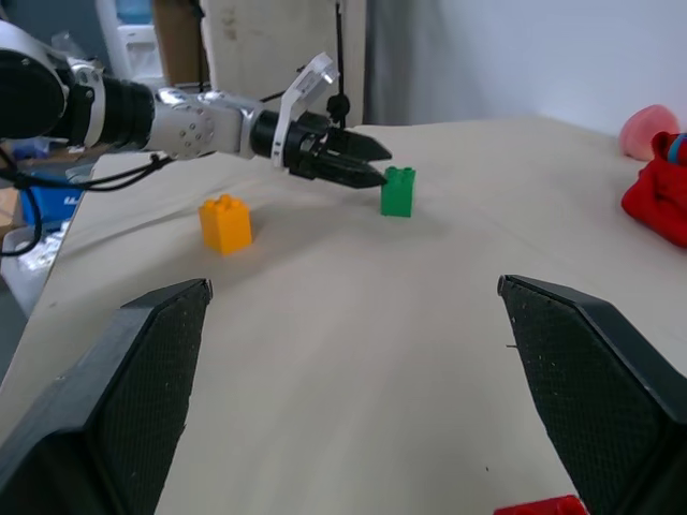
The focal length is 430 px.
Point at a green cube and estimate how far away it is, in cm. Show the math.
Location: (397, 192)
Edges: (395, 216), (399, 168)
Apparent size = √((399 − 395)² + (216 − 168)²) = 48 px
True size ≈ 4.8 cm
Depth = focal length × true size ÷ apparent size = 430 × 4.8 ÷ 48 = 43.0 cm
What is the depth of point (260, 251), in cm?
36.8
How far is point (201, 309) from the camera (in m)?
0.10
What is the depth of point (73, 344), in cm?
27.1
